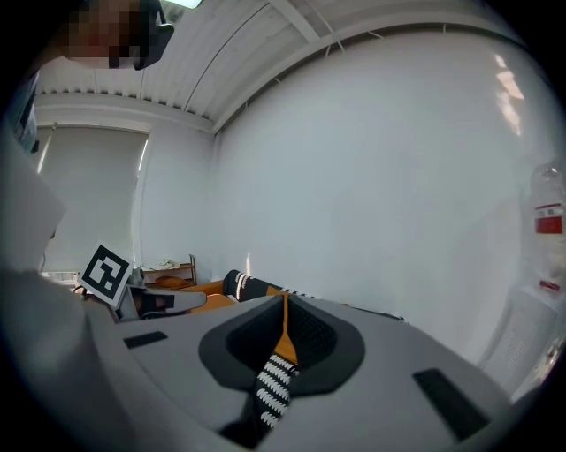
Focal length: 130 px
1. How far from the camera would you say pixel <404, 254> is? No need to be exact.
48 cm
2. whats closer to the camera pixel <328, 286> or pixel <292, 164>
pixel <328, 286>
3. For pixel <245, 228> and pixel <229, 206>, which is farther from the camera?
pixel <229, 206>
